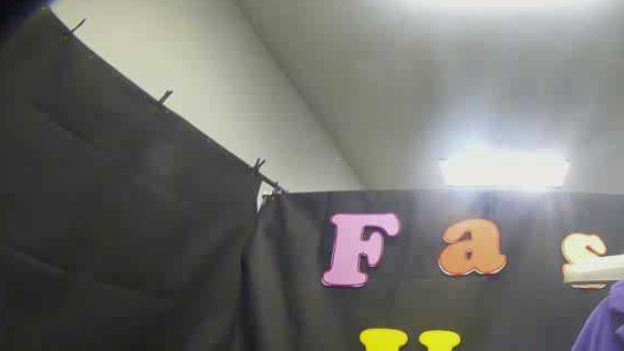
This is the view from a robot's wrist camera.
> Which is closer to where the photo was taken from, the surface at <466, 249> or the surface at <272, 235>?
the surface at <466, 249>
> Of the surface at <148, 300> and the surface at <596, 70>, which has the smaller depth?
the surface at <148, 300>
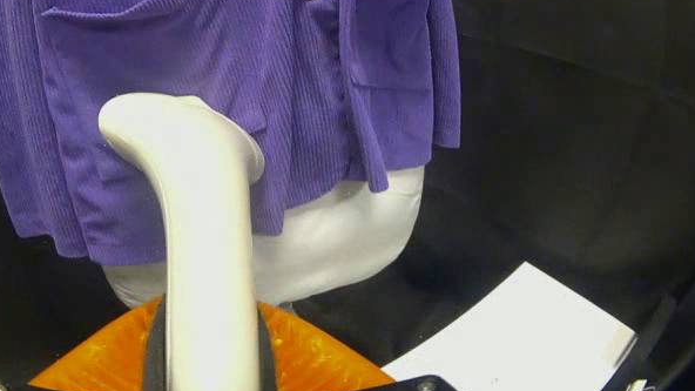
> Which is closer to where the photo was taken from, the surface at <391, 249> or the surface at <55, 206>?
the surface at <55, 206>
> Of the surface at <460, 221> and the surface at <329, 254>, which has the smaller depth?
the surface at <329, 254>
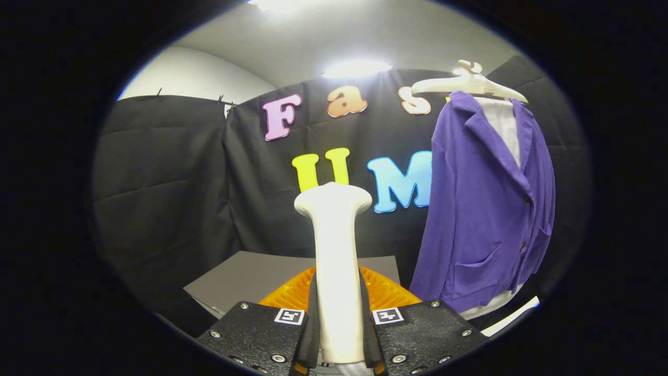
> Which is closer to where the photo was taken from, the surface at <233, 159> or the surface at <328, 286>?
the surface at <328, 286>
> Of the surface at <324, 294> and the surface at <440, 206>, which has the smaller depth?
the surface at <324, 294>
